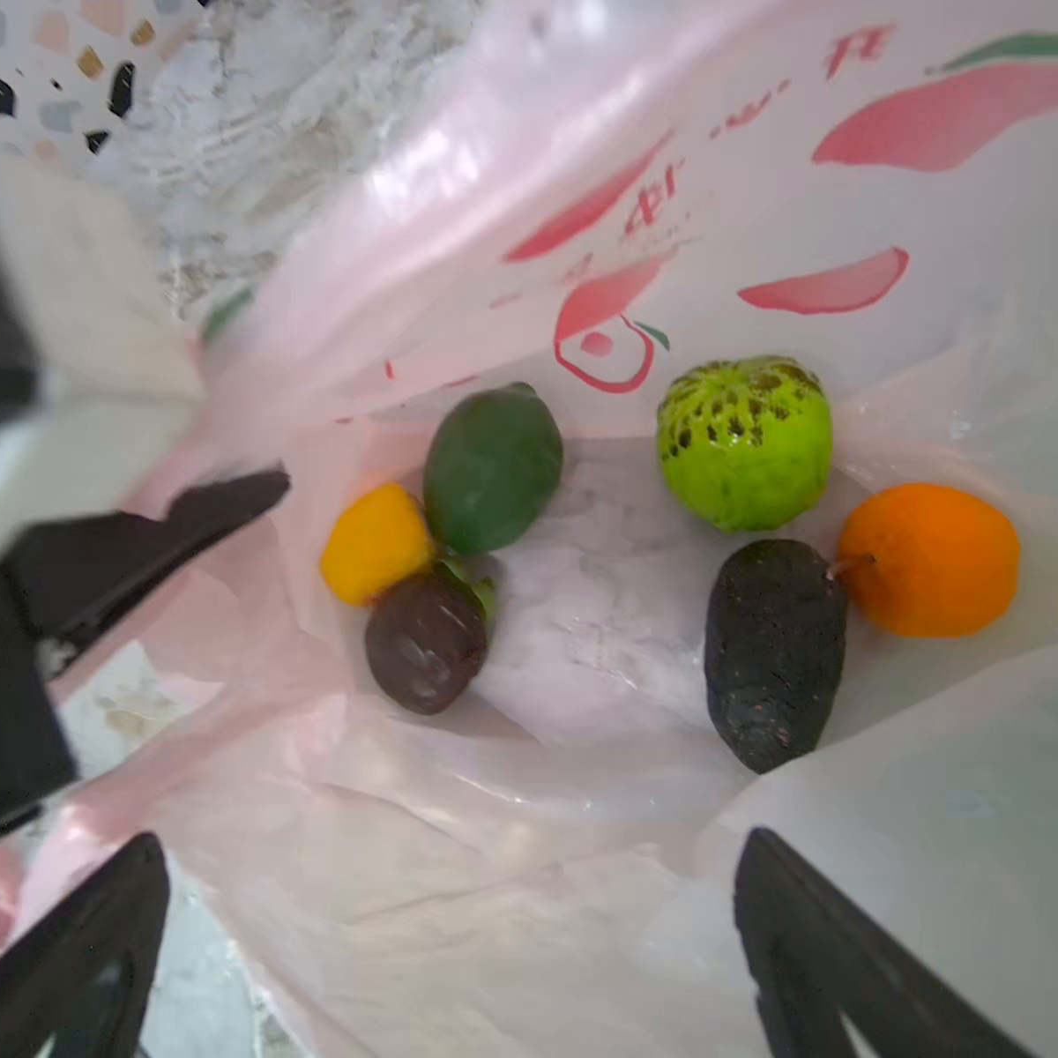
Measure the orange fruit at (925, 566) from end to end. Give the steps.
Real span ≈ 5.8 cm
Endpoints: (918, 639), (935, 485)
Span in the image = √((935 - 918)² + (639 - 485)²) = 155 px
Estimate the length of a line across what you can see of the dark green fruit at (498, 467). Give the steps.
Real span ≈ 7.3 cm
Endpoints: (422, 493), (563, 446)
Span in the image = √((563 - 422)² + (493 - 446)²) = 149 px
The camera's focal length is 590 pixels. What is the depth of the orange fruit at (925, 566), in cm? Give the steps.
Distance = focal length · real span / span in the image = 590 · 5.8 / 155 = 22.1 cm
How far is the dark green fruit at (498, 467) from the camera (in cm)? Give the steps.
Distance = focal length · real span / span in the image = 590 · 7.3 / 149 = 28.9 cm
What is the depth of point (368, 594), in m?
0.297
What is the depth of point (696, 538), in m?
0.301
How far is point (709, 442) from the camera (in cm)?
24.9
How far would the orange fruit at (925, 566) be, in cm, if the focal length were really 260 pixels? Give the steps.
Distance = focal length · real span / span in the image = 260 · 5.8 / 155 = 9.7 cm
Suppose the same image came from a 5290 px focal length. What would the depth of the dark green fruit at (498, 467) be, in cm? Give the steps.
Distance = focal length · real span / span in the image = 5290 · 7.3 / 149 = 259.2 cm
